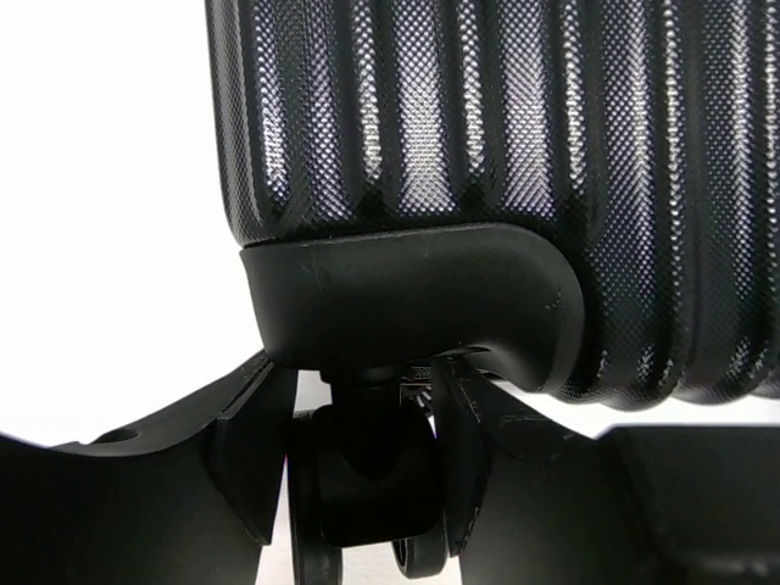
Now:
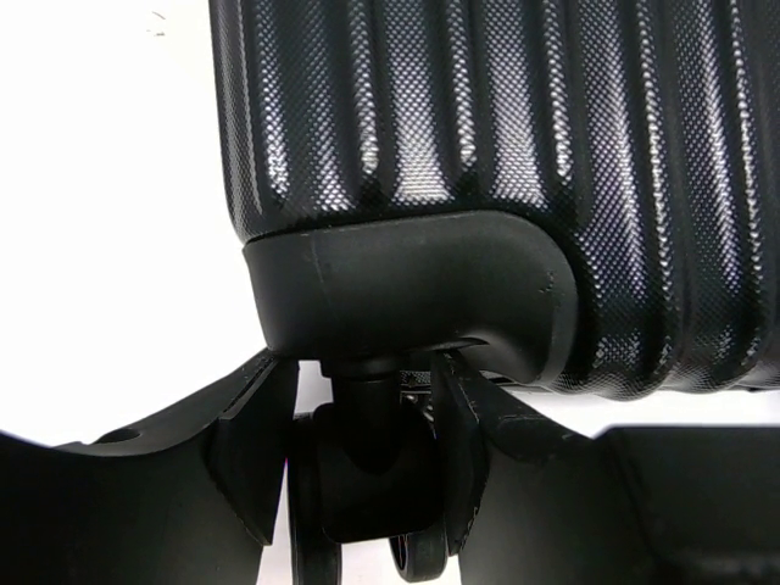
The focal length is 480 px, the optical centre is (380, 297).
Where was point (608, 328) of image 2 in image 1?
moved
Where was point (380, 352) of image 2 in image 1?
moved
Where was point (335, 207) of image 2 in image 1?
moved
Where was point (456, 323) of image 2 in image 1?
moved
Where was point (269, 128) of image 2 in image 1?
moved
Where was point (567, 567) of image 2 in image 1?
on the gripper
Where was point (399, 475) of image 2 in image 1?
moved
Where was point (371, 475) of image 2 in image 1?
moved
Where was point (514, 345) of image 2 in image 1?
moved
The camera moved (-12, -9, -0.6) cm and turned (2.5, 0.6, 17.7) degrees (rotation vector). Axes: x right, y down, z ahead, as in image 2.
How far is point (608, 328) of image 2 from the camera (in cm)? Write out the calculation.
Match in image 1: it moved, so can't triangulate
Estimated depth: about 12.2 cm
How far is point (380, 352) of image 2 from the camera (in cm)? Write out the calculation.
Match in image 1: it moved, so can't triangulate
Estimated depth: about 12.3 cm
